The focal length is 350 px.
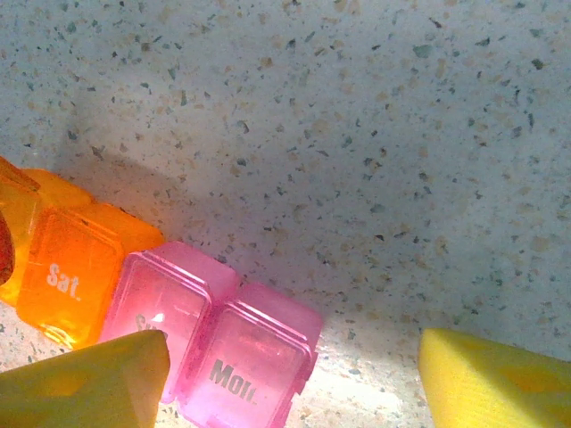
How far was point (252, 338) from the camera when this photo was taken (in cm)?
8.8

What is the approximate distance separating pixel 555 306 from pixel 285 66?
0.10 meters

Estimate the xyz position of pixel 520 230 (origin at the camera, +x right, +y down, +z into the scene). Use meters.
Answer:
(0.061, 0.003, 0.090)

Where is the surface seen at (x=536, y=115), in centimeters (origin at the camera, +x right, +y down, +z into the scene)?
(6.2, -2.6, 8.6)

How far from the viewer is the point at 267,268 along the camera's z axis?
0.11 meters

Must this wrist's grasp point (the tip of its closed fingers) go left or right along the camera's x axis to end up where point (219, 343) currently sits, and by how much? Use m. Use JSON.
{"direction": "left", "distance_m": 0.019}

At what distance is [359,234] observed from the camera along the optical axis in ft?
0.33

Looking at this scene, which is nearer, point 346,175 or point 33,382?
point 33,382

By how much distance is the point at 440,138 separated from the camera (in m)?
0.09

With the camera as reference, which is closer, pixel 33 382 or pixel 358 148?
pixel 33 382

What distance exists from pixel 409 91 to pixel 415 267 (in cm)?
4.8

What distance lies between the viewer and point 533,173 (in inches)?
3.47

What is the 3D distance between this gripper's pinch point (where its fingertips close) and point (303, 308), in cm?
1.4

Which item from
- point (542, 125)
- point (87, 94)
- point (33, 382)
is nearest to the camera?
point (33, 382)

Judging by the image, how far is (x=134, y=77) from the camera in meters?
0.11

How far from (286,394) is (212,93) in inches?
3.48

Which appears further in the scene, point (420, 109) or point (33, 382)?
point (420, 109)

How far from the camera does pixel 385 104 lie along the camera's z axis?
95 mm

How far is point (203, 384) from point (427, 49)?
10.8 cm

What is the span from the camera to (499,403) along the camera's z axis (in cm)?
6.0

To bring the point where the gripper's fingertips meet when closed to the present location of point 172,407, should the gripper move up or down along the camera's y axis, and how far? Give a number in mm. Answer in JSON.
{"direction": "down", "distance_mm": 33}

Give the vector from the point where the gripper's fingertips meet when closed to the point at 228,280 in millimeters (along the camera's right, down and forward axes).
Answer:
(-19, -16, 11)

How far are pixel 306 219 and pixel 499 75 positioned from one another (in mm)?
62

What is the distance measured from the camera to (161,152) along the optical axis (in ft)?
0.37

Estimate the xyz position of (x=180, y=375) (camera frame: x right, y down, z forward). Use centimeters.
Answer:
(-2.9, 4.4, 9.5)

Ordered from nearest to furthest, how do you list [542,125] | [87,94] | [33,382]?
[33,382] < [542,125] < [87,94]
